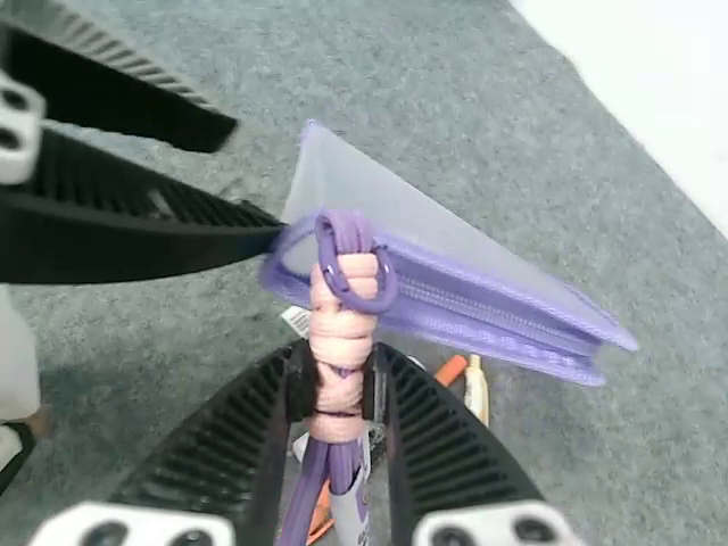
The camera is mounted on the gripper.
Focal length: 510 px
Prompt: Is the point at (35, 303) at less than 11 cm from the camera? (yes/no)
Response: No

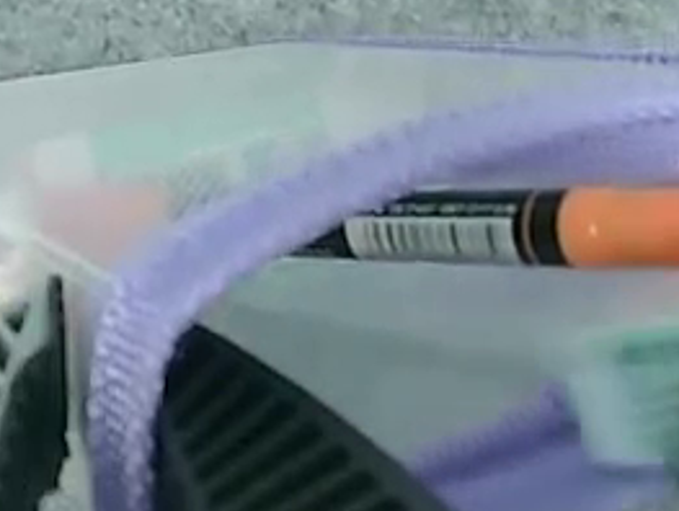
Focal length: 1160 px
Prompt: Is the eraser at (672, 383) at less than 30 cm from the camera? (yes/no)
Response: Yes

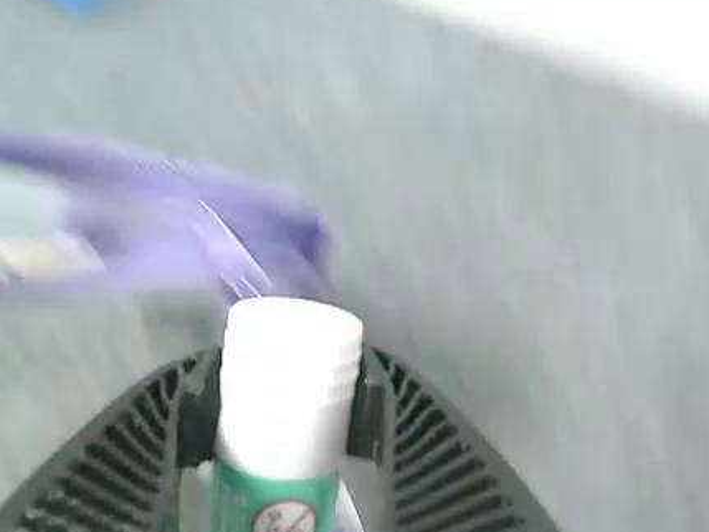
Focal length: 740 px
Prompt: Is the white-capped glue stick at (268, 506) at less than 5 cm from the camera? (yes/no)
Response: No

